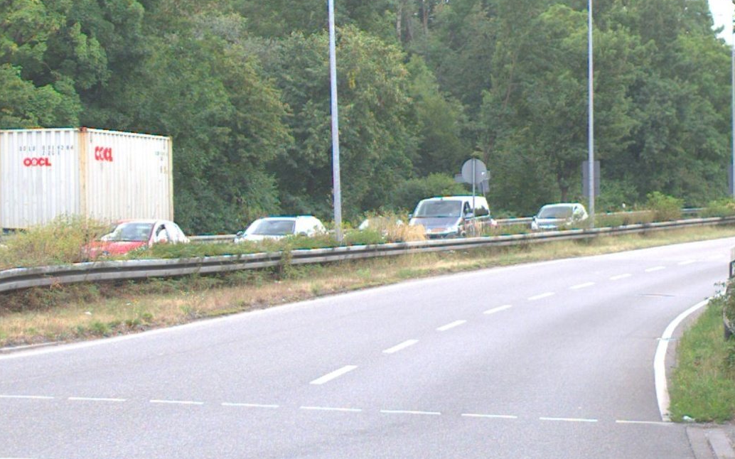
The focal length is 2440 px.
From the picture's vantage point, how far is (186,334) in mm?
32718

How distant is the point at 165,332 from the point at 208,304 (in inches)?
200

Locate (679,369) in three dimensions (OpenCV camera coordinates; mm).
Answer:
(3704, 1657, 28948)

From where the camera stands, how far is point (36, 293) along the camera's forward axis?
36.4m

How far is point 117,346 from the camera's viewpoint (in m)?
29.3

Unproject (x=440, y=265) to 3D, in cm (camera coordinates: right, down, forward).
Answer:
(176, 86, 5911)

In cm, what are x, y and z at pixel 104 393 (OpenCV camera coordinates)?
(-241, 150, 2221)

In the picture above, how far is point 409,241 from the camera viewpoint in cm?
6130

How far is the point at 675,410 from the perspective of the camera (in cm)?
2301

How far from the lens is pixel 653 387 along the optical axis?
2599 cm

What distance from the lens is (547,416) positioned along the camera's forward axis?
70.6ft

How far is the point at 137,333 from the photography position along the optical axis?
32256mm

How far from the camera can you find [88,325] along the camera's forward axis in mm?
32518

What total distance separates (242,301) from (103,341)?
29.9ft

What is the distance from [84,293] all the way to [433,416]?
1769 centimetres
